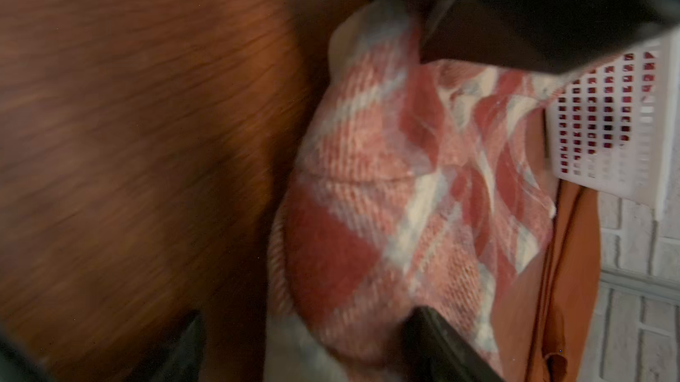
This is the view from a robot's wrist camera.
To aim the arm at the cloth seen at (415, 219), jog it 3.0 cm to the right and 3.4 cm up.
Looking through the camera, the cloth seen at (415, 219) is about 9.0 cm away.
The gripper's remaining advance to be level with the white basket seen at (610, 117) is 27.0 cm.
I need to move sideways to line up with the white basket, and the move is 35.0 cm to the right.
